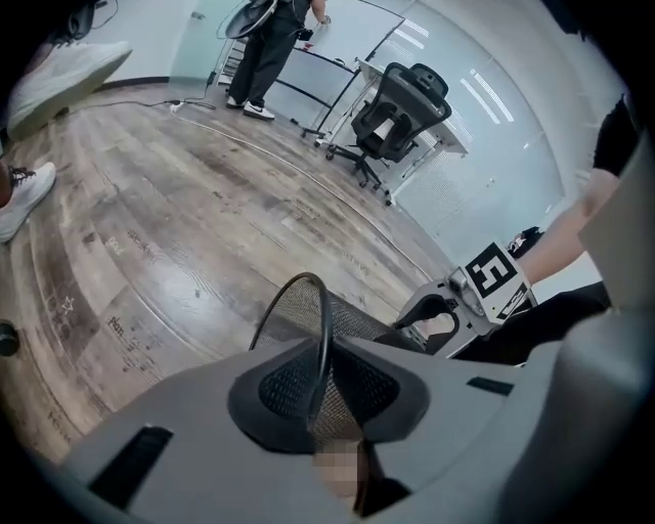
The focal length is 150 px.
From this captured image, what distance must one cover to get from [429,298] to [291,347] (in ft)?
0.746

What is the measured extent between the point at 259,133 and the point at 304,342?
4.024ft

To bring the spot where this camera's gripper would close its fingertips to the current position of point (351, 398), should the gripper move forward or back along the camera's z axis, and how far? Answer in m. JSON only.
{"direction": "back", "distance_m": 0.027}

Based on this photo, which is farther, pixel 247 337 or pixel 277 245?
pixel 277 245

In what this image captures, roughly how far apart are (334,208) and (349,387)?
733mm

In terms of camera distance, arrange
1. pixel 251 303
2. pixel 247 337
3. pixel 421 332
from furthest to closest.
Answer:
pixel 421 332 > pixel 251 303 > pixel 247 337

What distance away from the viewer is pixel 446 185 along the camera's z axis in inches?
54.73

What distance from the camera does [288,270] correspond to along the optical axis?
39.4cm

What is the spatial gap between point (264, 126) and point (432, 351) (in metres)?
1.559

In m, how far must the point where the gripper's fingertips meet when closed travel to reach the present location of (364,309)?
0.397

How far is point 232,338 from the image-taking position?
245 mm

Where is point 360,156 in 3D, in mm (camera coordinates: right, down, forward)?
(377, -1068, 1328)

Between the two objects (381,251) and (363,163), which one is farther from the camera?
(363,163)

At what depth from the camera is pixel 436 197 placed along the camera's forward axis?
1510mm

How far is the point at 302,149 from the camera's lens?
1.009 meters

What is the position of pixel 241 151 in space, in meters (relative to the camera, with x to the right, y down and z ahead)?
(-0.377, -0.518, 0.574)

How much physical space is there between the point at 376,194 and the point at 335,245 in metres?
1.113

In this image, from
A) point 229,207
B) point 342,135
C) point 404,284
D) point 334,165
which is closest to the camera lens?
point 229,207

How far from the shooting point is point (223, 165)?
1.539 feet

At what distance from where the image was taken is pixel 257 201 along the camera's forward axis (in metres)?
0.466

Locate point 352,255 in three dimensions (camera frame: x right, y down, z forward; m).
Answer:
(0.116, -0.032, 0.594)

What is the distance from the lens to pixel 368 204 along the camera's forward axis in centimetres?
107.3

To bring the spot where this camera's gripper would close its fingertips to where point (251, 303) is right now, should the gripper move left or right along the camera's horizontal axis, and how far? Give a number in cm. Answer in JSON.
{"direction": "left", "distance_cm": 15.6}

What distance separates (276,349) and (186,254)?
32.4 centimetres

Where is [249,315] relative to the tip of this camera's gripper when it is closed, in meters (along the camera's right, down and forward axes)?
(-0.154, 0.051, 0.174)

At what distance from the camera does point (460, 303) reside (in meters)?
0.172
